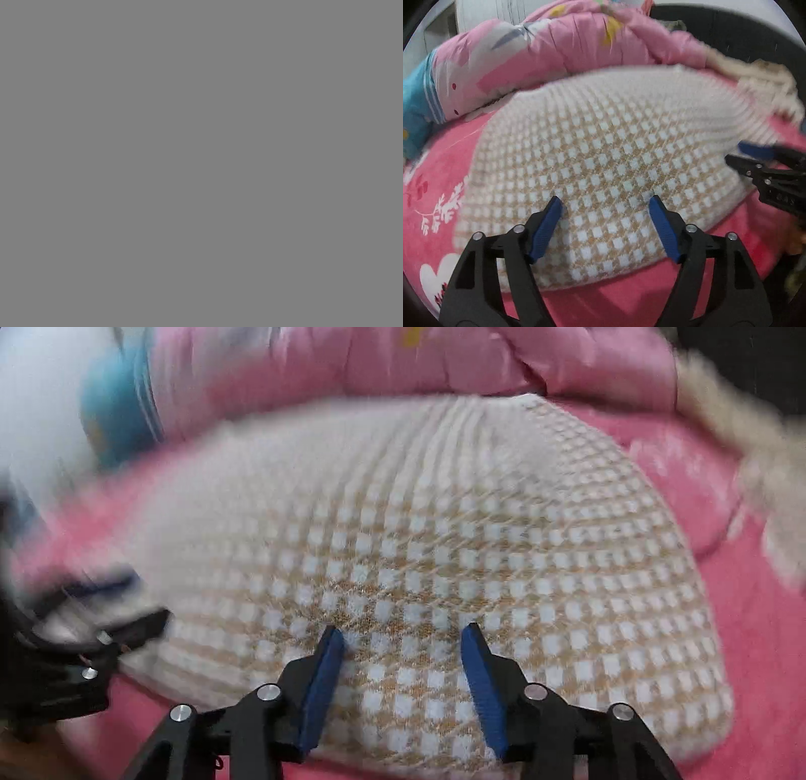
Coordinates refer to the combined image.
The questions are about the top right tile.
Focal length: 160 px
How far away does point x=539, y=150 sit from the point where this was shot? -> about 0.136 m
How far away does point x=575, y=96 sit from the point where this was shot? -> about 0.175 m
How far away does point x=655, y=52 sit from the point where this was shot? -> about 0.365 m
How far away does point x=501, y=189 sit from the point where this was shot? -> about 0.117 m
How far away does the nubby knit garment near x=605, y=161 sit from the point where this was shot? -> about 0.129 m
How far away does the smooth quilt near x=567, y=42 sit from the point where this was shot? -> about 0.285 m
